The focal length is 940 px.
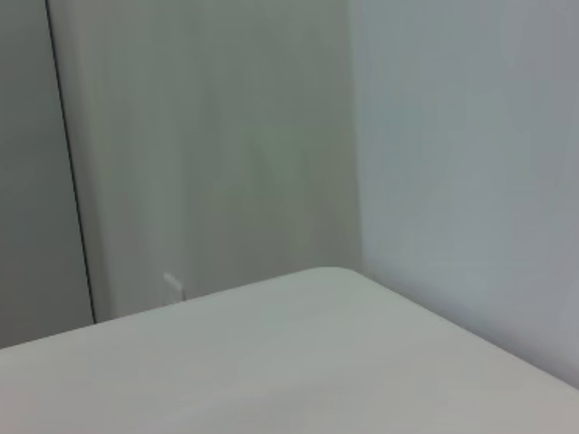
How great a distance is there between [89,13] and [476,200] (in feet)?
3.896

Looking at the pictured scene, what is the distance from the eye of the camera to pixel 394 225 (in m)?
0.748

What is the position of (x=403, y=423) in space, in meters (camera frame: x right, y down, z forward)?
(0.067, 0.121, 0.572)

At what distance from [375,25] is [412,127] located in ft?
0.270

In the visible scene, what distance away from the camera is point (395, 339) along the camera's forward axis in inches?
26.74

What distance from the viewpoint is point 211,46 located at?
124.6 centimetres

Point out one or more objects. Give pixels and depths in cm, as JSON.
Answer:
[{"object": "pale worktop", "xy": [284, 403], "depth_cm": 60.2}]

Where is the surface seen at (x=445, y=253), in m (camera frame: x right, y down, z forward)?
(0.113, 0.026, 0.698)

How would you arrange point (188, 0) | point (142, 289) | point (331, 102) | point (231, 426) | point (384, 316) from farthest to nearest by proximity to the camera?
1. point (142, 289)
2. point (188, 0)
3. point (331, 102)
4. point (384, 316)
5. point (231, 426)

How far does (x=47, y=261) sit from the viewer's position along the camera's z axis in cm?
204.0

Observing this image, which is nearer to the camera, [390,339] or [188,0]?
[390,339]

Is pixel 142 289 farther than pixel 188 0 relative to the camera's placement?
Yes

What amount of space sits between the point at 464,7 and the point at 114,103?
112.8cm

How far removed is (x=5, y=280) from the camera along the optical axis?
6.620 ft

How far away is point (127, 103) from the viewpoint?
159.7 centimetres

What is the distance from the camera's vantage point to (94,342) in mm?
702

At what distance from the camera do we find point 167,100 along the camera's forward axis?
1.432 meters

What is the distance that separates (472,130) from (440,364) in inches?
6.17
